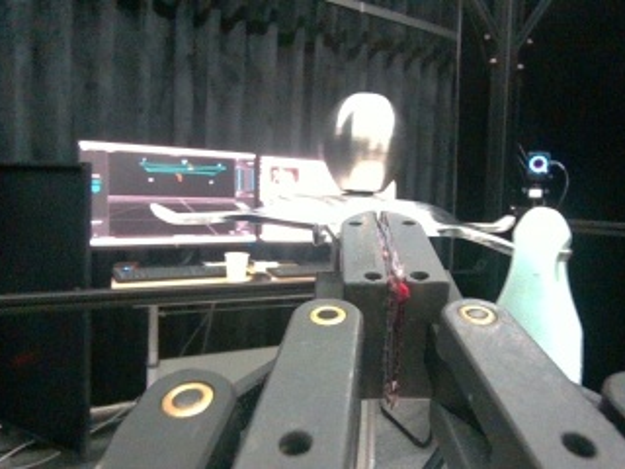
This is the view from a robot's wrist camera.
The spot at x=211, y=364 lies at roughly 164 centimetres from the camera.
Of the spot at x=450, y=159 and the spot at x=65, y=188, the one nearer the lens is the spot at x=65, y=188.
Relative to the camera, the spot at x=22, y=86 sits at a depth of 167 centimetres.
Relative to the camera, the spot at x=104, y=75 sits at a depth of 179 centimetres.
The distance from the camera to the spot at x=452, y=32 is 252 centimetres.
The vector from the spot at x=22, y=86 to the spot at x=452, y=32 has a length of 224 centimetres.
